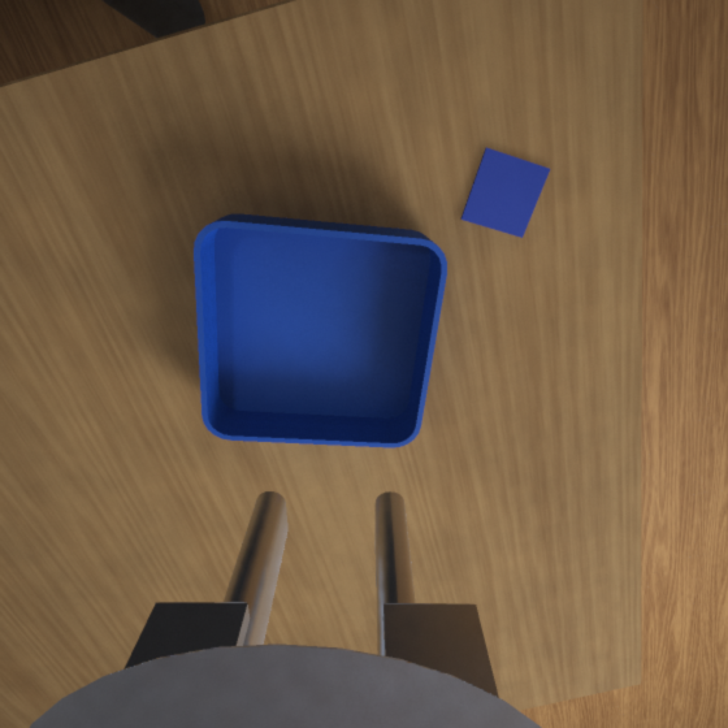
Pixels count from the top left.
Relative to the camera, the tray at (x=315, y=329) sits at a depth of fourteen inches.
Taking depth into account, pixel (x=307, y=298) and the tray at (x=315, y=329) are one inch apart.
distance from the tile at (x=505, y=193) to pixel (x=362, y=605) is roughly seventeen inches
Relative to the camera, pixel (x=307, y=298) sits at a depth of fourteen inches.
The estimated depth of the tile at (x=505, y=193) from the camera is thirteen inches.
